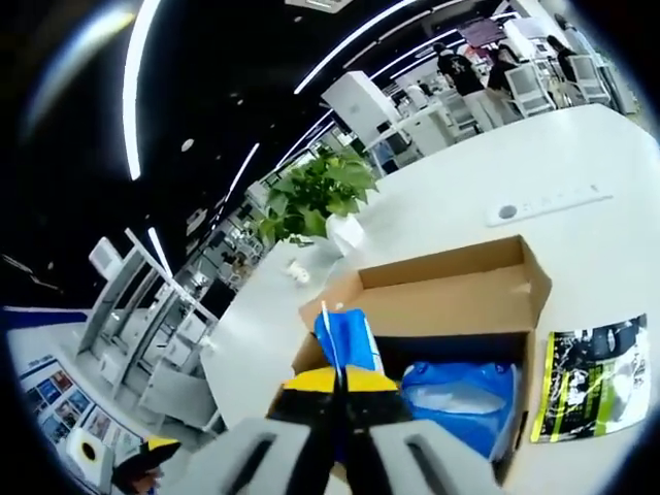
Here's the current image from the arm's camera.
- Need depth of the surface at [441, 420] from the camera. Report lengths in centimeters. Roughly is fine. Digits only.
= 14
- Tell me the distance from the viewpoint to the surface at [178, 140]. Report lengths in centimeters. Roughly is fine. Digits only.
= 204
- Check whether the distance from the camera to the surface at [283, 257] exceeds 84 centimetres.
= Yes
